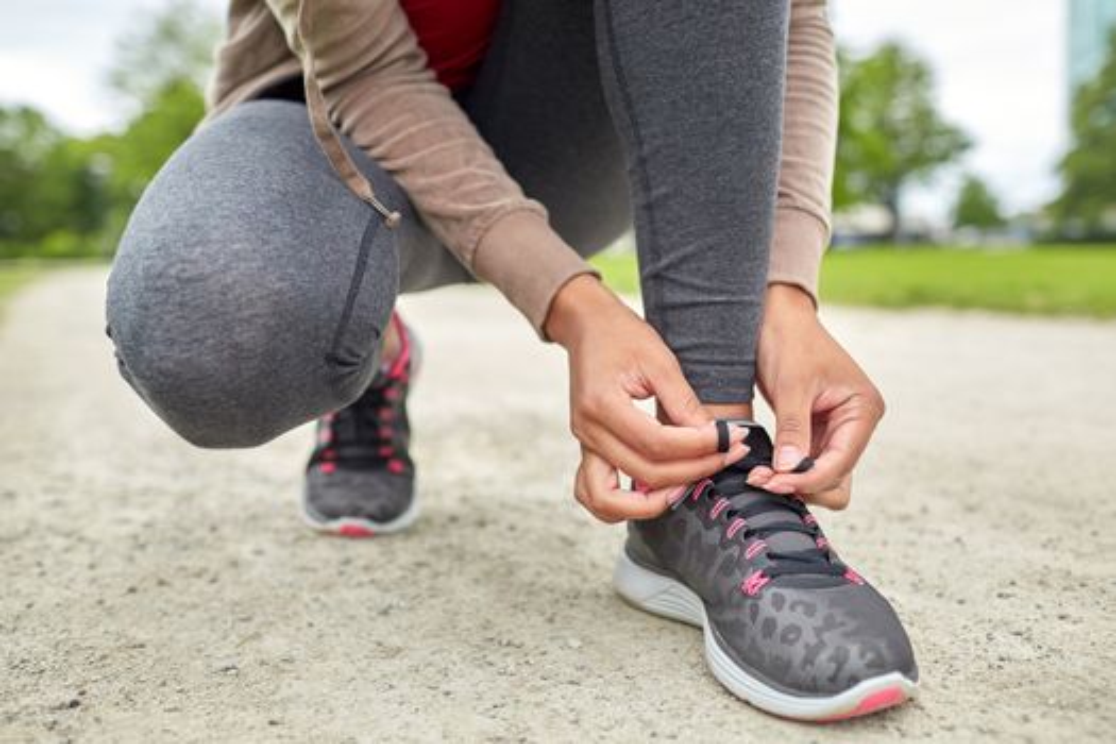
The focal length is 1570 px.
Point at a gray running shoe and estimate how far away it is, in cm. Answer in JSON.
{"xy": [768, 598], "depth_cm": 90.2}
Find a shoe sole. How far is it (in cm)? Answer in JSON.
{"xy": [734, 672], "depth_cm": 90.0}
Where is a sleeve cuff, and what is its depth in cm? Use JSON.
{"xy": [528, 262], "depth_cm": 95.8}
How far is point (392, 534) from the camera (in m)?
1.26
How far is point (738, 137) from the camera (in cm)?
94.3
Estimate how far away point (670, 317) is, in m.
0.96
